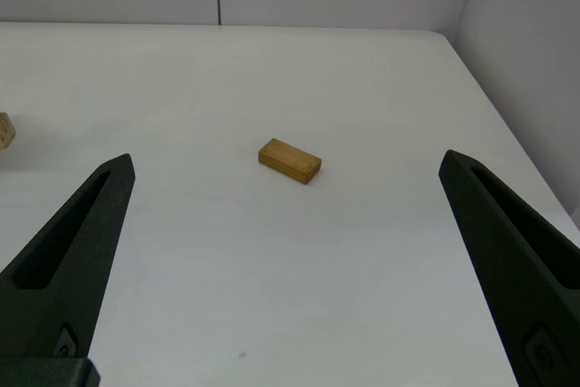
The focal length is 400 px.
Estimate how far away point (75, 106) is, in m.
0.499
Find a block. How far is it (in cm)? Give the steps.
Location: (285, 158)
Edge pixels: (263, 147), (315, 173)
Size in pixels = √((315 - 263)² + (173 - 147)²) = 58 px
Real size ≈ 6.1 cm
Distance = focal length · real size / size in pixels = 400 · 6.1 / 58 = 42.1 cm
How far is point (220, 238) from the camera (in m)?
0.348
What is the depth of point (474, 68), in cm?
60.0
